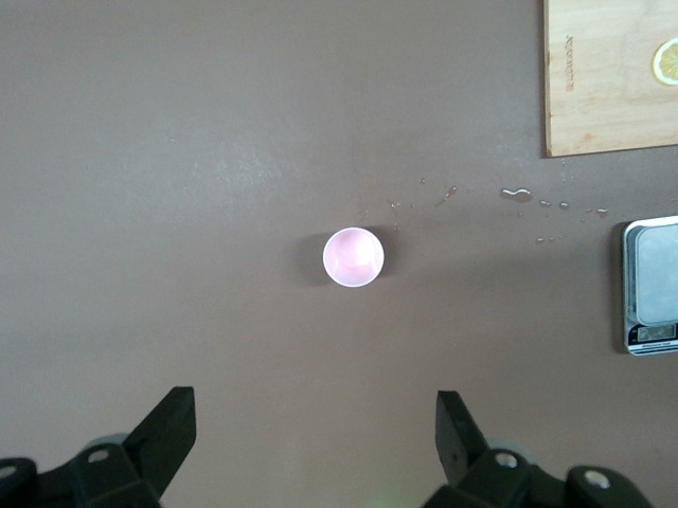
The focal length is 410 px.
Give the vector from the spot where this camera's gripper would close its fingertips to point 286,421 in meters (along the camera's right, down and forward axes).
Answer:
(-0.078, 0.197, 0.486)

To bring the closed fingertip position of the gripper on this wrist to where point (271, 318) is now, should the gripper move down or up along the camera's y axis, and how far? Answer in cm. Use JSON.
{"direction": "down", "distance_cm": 2.8}

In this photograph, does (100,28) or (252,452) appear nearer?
(100,28)

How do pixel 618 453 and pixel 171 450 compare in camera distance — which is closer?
pixel 171 450

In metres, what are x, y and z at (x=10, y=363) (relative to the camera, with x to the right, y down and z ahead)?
(-0.520, 0.164, 0.637)

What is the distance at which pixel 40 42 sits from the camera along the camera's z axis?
0.558 m

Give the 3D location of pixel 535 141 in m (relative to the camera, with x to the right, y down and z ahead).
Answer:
(0.273, -0.166, 0.576)

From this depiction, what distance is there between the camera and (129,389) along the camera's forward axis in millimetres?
643

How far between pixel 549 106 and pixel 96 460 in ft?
2.053

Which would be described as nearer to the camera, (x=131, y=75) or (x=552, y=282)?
(x=131, y=75)

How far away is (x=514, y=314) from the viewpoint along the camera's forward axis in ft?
2.031

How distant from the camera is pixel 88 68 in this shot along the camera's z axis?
22.18 inches

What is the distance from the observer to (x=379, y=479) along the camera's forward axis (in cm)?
66.6

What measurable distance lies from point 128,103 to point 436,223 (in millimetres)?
469

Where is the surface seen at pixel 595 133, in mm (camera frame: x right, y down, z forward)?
(349, -172, 561)

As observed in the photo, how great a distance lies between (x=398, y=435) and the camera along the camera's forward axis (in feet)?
2.141

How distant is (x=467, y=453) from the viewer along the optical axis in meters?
0.114

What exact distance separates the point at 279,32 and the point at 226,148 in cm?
17.3

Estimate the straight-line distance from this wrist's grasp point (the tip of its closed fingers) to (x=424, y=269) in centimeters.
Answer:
46.6

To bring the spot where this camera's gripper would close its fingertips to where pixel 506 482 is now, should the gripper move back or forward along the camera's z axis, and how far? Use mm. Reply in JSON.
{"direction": "back", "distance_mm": 64}

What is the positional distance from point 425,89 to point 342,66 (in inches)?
4.65

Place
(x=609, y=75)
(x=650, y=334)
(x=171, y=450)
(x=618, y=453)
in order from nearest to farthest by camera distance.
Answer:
(x=171, y=450) < (x=609, y=75) < (x=650, y=334) < (x=618, y=453)

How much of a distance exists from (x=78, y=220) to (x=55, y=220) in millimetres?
35

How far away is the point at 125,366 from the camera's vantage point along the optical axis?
637 mm

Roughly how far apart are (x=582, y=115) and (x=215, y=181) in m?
0.518

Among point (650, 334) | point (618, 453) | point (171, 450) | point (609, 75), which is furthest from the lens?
point (618, 453)

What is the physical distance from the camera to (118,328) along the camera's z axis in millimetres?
627
